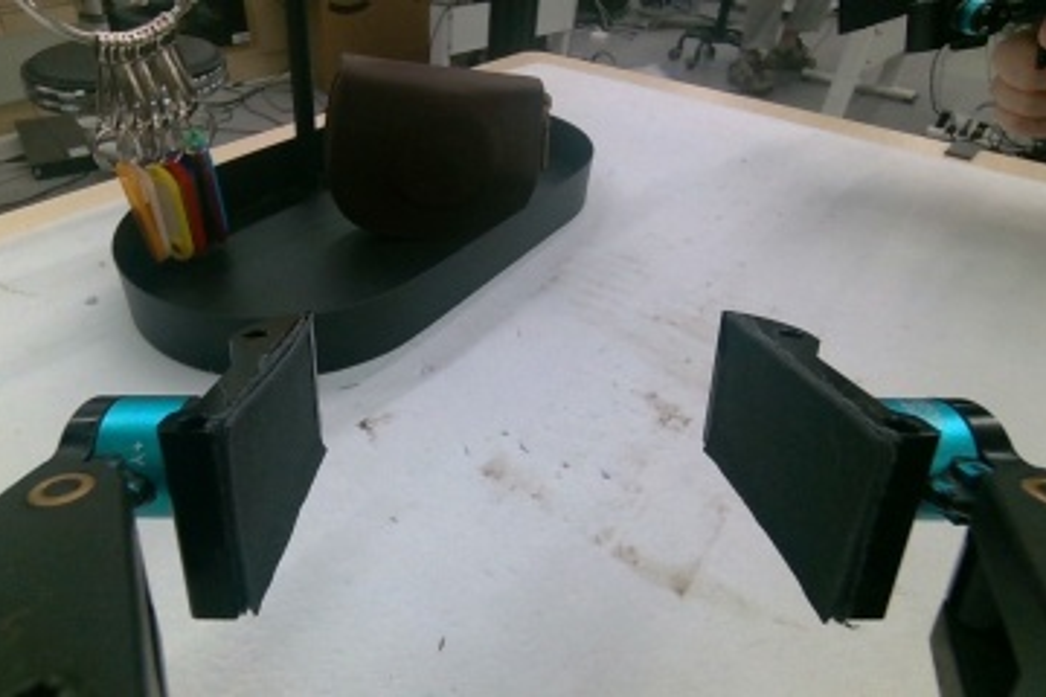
Grasp planning: width of the brown leather pouch? Reply in plain English.
Just about 11 cm.
